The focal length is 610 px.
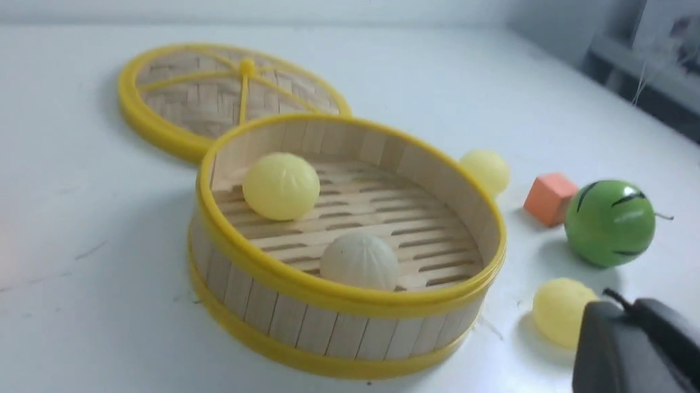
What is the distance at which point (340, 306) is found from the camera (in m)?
0.35

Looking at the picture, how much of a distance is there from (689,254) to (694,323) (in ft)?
0.39

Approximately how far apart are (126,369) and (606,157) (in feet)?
2.04

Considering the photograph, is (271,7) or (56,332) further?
(271,7)

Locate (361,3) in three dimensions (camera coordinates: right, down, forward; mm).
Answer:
(17, -280, 890)

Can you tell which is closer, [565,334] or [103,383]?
[103,383]

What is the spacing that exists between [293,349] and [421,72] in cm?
54.9

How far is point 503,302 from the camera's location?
1.575 ft

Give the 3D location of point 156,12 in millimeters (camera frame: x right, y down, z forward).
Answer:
(-223, -213, 726)

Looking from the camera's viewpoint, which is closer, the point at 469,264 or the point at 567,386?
the point at 567,386

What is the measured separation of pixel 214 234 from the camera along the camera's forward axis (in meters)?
0.38

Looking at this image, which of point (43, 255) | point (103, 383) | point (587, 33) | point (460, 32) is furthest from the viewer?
point (587, 33)

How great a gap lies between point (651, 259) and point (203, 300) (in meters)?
0.43

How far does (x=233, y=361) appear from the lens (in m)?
0.38

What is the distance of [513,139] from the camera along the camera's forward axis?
0.73 metres

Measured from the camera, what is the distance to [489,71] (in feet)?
2.98

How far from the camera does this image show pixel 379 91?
0.75 m

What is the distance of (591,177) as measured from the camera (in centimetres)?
70.0

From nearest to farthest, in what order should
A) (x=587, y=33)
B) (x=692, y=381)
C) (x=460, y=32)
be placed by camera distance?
1. (x=692, y=381)
2. (x=460, y=32)
3. (x=587, y=33)

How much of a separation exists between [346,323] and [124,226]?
0.617 feet

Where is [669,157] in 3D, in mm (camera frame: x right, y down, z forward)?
(431, -53, 813)

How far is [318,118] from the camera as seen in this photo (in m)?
0.51

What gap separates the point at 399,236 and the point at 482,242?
6.5cm
